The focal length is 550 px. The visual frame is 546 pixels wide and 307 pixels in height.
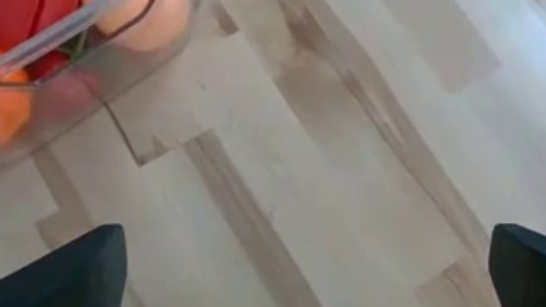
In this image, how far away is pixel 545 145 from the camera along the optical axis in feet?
1.074

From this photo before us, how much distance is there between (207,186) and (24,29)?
0.372ft

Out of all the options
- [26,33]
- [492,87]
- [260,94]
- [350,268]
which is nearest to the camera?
[26,33]

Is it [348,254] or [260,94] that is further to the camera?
[260,94]

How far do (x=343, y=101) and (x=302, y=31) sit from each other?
49 millimetres

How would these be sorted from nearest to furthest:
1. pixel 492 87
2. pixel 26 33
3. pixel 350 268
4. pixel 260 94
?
pixel 26 33, pixel 350 268, pixel 260 94, pixel 492 87

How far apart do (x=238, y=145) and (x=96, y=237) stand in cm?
20.1

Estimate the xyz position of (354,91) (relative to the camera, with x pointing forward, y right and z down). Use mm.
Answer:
(319, 46, -36)

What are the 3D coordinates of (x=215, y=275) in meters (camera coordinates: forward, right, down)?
(0.276, -0.028, 0.060)

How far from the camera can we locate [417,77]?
32.8 cm

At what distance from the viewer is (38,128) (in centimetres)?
28.1

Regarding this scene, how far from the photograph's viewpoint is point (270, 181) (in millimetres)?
296

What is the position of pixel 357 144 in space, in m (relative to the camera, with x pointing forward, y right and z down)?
(0.309, 0.047, -0.005)

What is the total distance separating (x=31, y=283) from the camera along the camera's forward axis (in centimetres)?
7.8

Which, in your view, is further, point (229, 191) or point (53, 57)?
point (229, 191)

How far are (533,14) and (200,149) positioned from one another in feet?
0.756

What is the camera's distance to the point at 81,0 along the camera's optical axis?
262mm

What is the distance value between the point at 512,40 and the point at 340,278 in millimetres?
188

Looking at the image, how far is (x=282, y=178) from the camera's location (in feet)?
0.975

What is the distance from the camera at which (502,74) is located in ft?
1.109

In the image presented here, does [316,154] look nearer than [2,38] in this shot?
No

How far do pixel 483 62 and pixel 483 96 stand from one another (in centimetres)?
2.3

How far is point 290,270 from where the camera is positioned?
28.3 cm
